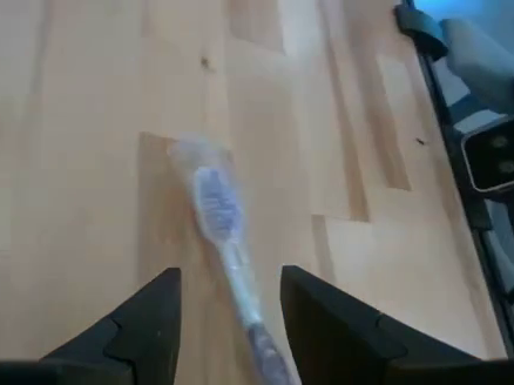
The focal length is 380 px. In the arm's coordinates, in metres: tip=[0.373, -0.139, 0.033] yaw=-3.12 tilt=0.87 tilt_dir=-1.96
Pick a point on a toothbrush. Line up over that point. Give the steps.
Toothbrush: pixel (220, 216)
Where the gripper would land: (179, 306)
Gap right in the image: about 0.013 m
Gap up in the image: about 0.036 m
Image right, in the arm's axes = (cos(yaw), sin(yaw)) = (cos(-3.12), sin(-3.12)) = (-1.000, -0.022)
Image up, in the arm's axes = (-sin(yaw), cos(yaw)) = (0.022, -1.000)
Move = gap right * image right + gap up * image up = 0.013 * (-1.000, -0.022) + 0.036 * (0.022, -1.000) = (-0.012, -0.036) m
Target = tip + move = (0.373, -0.139) + (-0.012, -0.036) = (0.361, -0.175) m
Length of the move = sqrt((-0.012)^2 + (-0.036)^2) = 0.038 m
Lined up before the move (within 0.02 m)? 0.038 >= 0.02, so no
